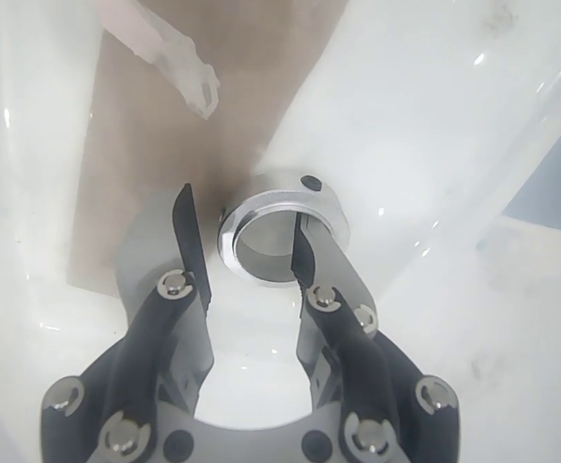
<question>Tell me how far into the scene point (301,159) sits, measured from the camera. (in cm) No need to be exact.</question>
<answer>12cm</answer>
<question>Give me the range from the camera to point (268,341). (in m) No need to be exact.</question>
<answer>0.19m</answer>
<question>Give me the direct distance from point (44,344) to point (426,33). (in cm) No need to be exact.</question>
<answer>24cm</answer>
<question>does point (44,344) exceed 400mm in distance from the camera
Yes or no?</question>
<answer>No</answer>
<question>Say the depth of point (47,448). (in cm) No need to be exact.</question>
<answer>6cm</answer>
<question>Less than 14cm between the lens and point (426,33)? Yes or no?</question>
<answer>Yes</answer>
